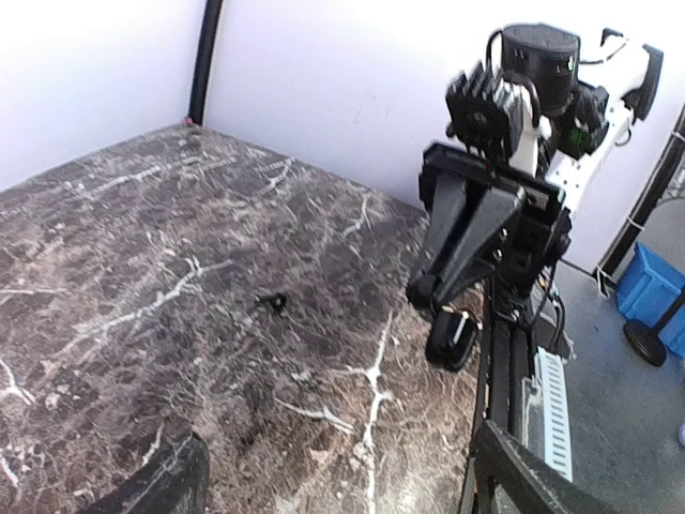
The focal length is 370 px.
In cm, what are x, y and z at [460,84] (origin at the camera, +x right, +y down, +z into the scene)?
(6.0, -8.2, 15.3)

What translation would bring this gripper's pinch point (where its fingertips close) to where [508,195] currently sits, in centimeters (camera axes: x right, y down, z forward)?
(10.0, -9.1, 10.5)

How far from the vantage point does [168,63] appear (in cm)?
66.7

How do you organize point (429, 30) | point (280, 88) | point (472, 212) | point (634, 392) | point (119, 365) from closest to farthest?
point (472, 212) < point (119, 365) < point (634, 392) < point (429, 30) < point (280, 88)

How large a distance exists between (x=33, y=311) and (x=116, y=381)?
128 millimetres

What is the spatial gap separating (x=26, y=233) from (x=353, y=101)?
62.1 cm

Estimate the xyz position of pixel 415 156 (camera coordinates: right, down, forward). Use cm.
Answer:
(16.4, -20.3, 70.5)

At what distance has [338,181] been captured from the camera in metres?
0.68

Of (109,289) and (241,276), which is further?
(241,276)

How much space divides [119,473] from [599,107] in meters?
0.49

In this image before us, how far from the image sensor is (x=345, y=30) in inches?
24.83

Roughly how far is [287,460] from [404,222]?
45.1cm

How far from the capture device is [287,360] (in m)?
0.33

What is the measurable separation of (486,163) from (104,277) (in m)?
0.38

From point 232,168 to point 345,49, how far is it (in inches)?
12.86

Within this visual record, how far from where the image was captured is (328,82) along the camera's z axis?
69.7cm

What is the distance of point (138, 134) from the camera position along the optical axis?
0.69 metres

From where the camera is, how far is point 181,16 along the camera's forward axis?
622mm

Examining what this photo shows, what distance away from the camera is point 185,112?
0.80 meters

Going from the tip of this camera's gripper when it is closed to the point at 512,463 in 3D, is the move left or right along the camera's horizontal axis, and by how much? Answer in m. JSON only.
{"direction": "right", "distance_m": 0.041}

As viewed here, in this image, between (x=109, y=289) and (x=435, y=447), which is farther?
(x=109, y=289)

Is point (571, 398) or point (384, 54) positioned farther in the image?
point (384, 54)

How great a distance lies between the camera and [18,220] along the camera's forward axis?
36.4cm

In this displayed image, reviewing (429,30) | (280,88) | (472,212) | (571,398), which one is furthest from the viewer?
(280,88)

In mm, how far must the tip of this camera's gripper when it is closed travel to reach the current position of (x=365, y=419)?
224

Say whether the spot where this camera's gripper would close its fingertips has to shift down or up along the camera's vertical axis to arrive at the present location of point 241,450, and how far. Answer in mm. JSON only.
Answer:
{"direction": "down", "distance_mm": 91}

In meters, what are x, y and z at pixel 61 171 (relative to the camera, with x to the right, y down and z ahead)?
(-0.450, -0.143, 0.480)
